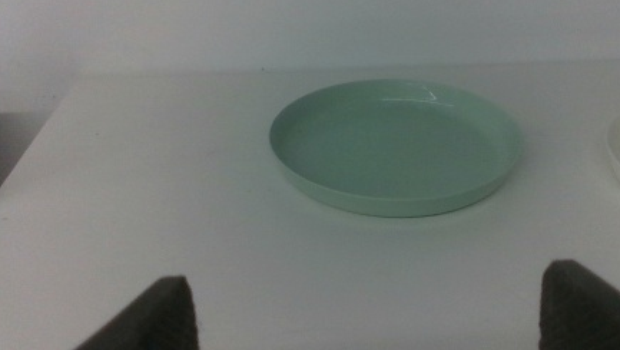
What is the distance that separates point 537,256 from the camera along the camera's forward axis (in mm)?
368

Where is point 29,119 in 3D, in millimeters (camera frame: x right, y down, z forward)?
(-274, -55, 661)

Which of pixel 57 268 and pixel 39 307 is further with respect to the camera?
pixel 57 268

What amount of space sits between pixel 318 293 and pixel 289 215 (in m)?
0.076

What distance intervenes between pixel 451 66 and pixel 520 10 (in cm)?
8.2

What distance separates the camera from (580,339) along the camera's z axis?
99 mm

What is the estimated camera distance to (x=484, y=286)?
34.9 cm

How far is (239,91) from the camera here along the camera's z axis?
1.956 ft

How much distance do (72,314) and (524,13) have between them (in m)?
0.468

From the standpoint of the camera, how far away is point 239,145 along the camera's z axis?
0.504m

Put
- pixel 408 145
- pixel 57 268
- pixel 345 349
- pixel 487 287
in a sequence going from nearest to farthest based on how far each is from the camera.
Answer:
pixel 345 349 < pixel 487 287 < pixel 57 268 < pixel 408 145

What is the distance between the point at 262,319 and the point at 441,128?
0.789 ft

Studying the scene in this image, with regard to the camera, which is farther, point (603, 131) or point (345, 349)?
point (603, 131)

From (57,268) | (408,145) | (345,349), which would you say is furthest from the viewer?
(408,145)

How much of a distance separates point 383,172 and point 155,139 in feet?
0.607

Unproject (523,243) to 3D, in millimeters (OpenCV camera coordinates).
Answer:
(127, 41, 379)

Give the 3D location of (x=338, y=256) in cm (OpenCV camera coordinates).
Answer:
(1.7, 4.7, 37.9)

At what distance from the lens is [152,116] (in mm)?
554

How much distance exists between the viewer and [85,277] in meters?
0.375

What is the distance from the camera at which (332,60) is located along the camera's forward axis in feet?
2.060

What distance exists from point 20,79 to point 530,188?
482 millimetres

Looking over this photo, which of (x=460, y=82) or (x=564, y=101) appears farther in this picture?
(x=460, y=82)

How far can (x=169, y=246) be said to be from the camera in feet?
1.299
